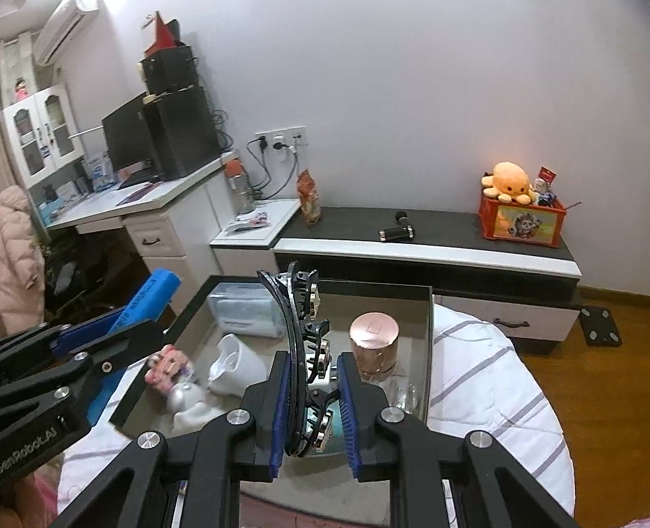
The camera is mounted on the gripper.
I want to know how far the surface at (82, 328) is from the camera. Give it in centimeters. It's roughly 11.8 centimeters from the lens.
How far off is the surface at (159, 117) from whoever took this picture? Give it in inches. Depth: 37.2 inches.
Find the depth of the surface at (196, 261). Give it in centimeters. About 114.3 centimeters.
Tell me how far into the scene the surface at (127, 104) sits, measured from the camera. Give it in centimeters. 112.6 centimeters.
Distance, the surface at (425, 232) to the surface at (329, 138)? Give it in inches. The distance is about 22.1 inches.
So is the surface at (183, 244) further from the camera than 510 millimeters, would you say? Yes
